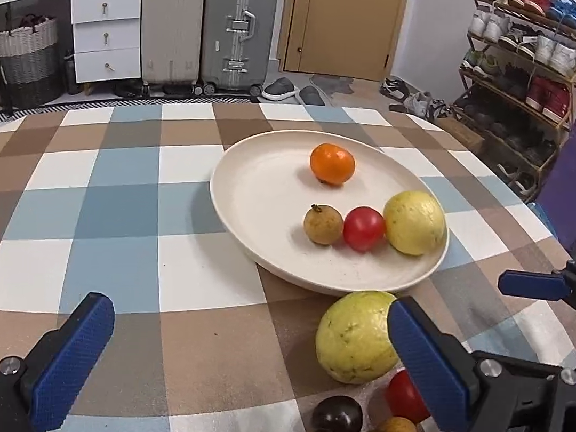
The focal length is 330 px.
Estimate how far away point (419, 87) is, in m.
2.59
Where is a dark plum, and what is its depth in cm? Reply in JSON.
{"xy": [336, 419], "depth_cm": 13.7}
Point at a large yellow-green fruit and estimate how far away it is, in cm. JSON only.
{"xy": [352, 344], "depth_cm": 15.3}
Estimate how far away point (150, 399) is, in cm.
15.7
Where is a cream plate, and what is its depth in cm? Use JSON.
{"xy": [259, 198], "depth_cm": 30.4}
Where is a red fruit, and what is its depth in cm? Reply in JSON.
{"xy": [363, 229], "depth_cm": 25.3}
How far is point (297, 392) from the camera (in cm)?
17.1
